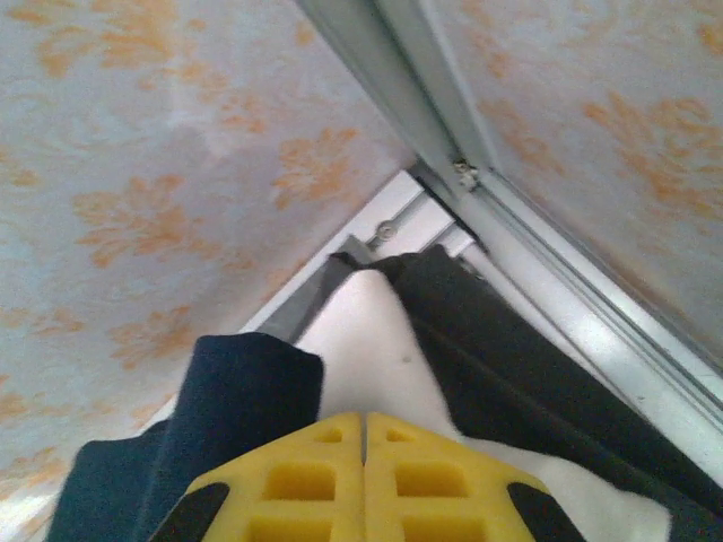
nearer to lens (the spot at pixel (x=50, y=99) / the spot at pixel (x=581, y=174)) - The spot at pixel (x=50, y=99).
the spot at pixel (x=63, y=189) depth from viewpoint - 17.4cm.
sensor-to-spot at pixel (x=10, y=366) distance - 22.2cm.
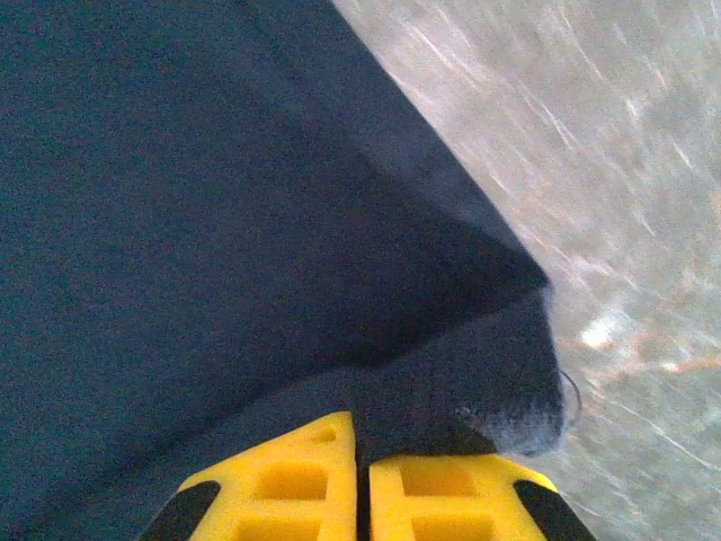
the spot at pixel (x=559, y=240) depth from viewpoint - 14.3cm.
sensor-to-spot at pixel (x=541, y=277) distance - 14.6cm.
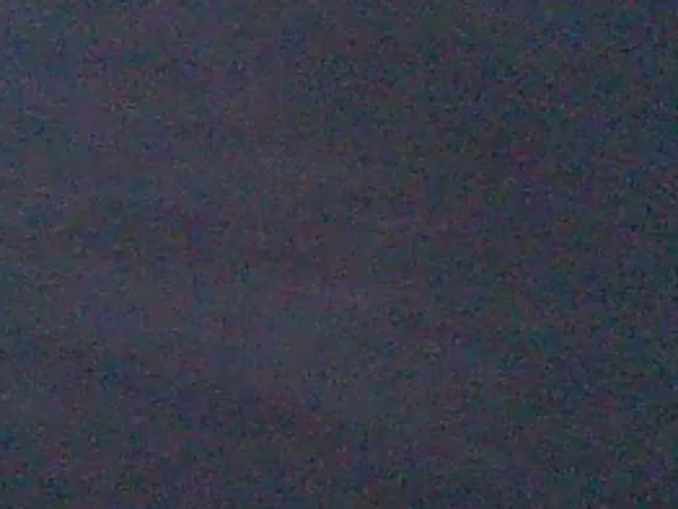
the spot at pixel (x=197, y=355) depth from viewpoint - 18.2cm.
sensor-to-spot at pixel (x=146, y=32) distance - 18.2cm.
